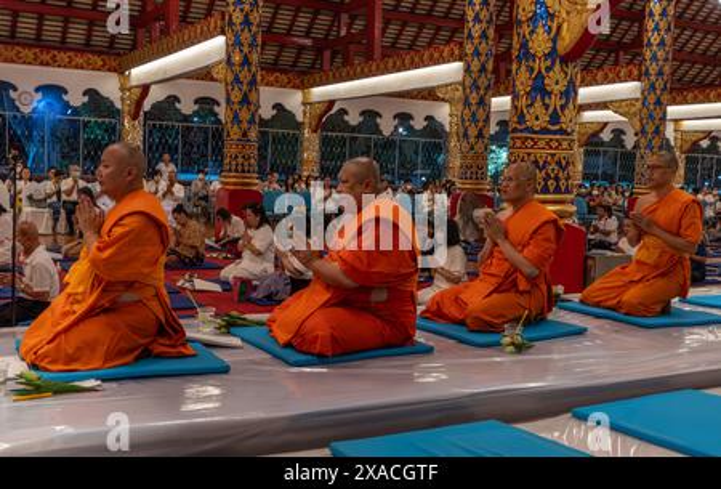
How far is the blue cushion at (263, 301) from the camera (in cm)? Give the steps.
Edges: (246, 300), (281, 302)
Real size ~ 31.9 cm
Size in pixels = sqrt((281 - 246)**2 + (302 - 300)**2) = 35 px
Focal length ~ 810 px
Distance from the camera = focal length * real size / size in pixels = 810 * 31.9 / 35 = 738.3 cm
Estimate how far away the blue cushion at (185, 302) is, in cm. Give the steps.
Edges: (170, 304), (198, 304)
Real size ~ 24.5 cm
Size in pixels = 198 - 170 = 28 px
Distance from the camera = focal length * real size / size in pixels = 810 * 24.5 / 28 = 708.8 cm
